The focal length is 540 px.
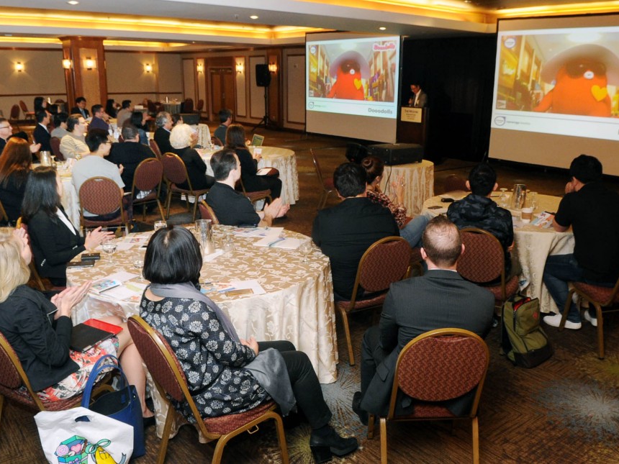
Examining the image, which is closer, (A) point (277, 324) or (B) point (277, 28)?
(A) point (277, 324)

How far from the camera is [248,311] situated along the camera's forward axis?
8.75ft

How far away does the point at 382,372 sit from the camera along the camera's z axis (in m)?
2.23

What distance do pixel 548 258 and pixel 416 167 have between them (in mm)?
2894

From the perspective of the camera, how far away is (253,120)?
18.5 m

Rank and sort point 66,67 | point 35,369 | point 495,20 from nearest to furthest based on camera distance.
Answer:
point 35,369, point 495,20, point 66,67

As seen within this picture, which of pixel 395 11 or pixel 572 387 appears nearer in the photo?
pixel 572 387

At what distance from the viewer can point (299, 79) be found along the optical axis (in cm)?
1596

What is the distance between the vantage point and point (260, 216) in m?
4.20

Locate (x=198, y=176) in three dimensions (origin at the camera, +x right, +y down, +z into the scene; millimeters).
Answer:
(-1301, -649, 6416)

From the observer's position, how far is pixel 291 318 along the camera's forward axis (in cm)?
277

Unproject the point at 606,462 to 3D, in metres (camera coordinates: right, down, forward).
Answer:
(1.38, 1.07, 2.50)

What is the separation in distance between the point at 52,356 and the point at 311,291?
4.04 feet

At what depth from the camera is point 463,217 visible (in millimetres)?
3582

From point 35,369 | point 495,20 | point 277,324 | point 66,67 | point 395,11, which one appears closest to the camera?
point 35,369

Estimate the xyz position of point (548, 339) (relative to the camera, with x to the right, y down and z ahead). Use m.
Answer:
(1.61, 0.73, 3.64)

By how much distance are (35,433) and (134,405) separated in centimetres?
77

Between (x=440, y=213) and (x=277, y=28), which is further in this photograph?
(x=277, y=28)

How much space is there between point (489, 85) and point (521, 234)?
7.95 meters

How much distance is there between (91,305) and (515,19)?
942 cm

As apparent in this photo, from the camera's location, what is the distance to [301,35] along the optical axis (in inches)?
585

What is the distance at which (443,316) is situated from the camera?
211 cm

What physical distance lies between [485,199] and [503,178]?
257 inches
